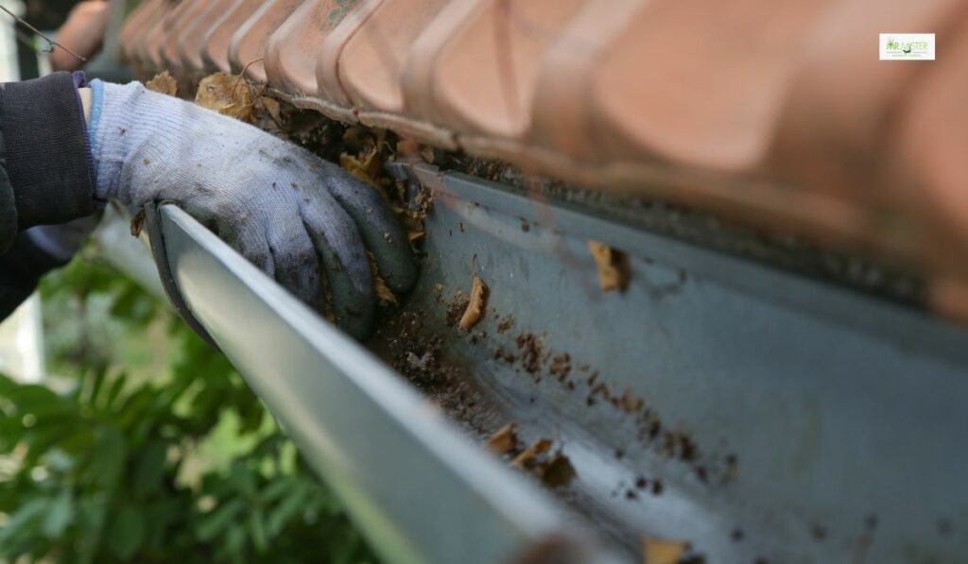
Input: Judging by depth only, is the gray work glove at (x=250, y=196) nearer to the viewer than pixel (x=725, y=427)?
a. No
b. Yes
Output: a
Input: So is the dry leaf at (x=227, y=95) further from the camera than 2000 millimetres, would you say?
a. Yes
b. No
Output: b
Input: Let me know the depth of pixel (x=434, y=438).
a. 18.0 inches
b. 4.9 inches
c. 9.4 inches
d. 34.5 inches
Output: a
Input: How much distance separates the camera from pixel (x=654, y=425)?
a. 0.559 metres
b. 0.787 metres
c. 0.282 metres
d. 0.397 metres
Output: a
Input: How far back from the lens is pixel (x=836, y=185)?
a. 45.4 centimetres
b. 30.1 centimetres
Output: a
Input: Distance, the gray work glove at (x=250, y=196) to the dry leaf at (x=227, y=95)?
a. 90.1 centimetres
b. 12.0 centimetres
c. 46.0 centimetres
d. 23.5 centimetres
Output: b
